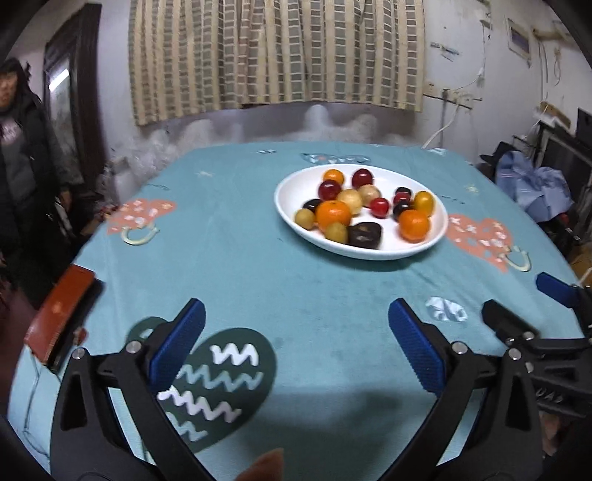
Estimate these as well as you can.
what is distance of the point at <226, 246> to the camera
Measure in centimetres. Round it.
28 cm.
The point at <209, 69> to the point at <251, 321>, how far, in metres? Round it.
About 1.01 m, straight-line.
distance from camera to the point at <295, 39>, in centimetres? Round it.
Approximately 67 cm.
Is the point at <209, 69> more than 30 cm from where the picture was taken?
Yes.
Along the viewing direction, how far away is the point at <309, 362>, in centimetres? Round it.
16 cm or so.
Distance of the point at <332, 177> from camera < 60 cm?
Yes.
